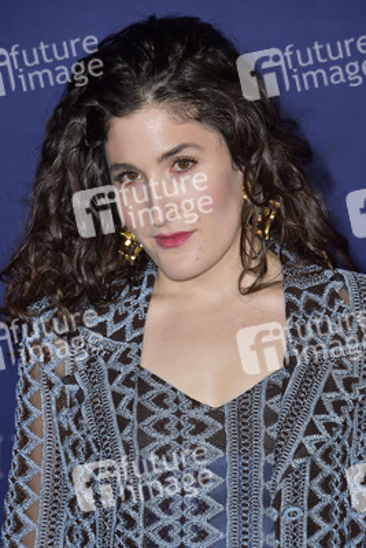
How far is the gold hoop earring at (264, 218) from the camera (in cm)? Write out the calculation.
Endpoints: (273, 199), (261, 239)
Actual span ≈ 4.4 cm
Apparent span = √((273 − 261)² + (239 − 199)²) = 42 px
Focal length ≈ 2580 px
Depth = focal length × actual span ÷ apparent span = 2580 × 4.4 ÷ 42 = 270.3 cm
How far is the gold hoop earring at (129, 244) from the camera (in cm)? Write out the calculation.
Endpoints: (120, 233), (140, 253)
Actual span ≈ 2.9 cm
Apparent span = √((140 − 120)² + (253 − 233)²) = 28 px
Depth = focal length × actual span ÷ apparent span = 2580 × 2.9 ÷ 28 = 267.2 cm
